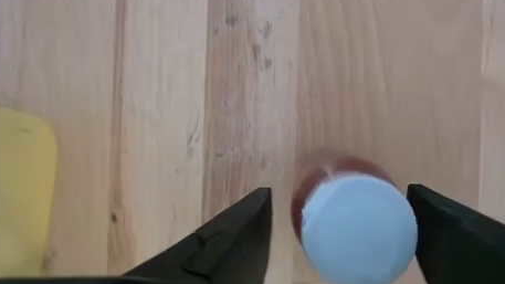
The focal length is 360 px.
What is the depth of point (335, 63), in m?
0.186
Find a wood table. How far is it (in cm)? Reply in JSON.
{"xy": [170, 65], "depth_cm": 18.5}
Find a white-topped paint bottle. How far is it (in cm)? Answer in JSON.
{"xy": [357, 230], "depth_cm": 8.9}
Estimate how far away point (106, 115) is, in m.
0.184
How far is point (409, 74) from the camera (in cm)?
18.7
